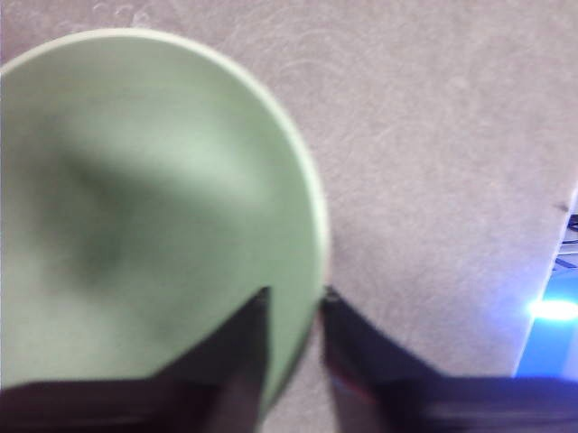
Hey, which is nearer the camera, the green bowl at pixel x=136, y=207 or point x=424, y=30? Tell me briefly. Should be the green bowl at pixel x=136, y=207.
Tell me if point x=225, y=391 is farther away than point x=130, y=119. no
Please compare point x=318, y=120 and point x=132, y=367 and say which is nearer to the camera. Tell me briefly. Point x=132, y=367.
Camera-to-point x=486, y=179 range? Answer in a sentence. I'd estimate 0.261 m.
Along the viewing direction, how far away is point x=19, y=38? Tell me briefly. 0.271 m.
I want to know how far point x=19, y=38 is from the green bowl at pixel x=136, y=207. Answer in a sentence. I get 0.172 m.
